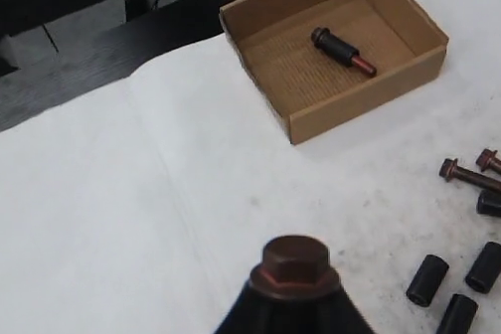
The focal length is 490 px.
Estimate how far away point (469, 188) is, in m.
0.392
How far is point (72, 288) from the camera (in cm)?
38.4
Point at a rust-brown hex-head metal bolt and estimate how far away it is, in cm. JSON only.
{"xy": [295, 259], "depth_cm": 10.7}
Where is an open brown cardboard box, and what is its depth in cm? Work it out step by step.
Pixel: (373, 93)
Edges: (252, 79), (415, 1)
Apparent size = sqrt((415 - 252)^2 + (79 - 1)^2) = 181 px
Actual size ≈ 16.5 cm
Depth = focal length * actual size / apparent size = 490 * 16.5 / 181 = 44.7 cm
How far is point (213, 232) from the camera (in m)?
0.395
